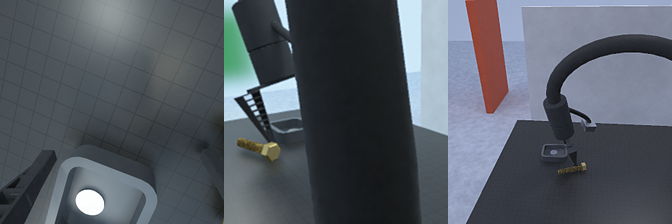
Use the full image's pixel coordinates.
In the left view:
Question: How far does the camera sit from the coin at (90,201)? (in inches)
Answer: 5.4 in

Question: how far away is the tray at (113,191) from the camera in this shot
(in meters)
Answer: 0.133 m

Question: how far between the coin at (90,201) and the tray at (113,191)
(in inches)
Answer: 0.9 in

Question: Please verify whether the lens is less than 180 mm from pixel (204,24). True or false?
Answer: true

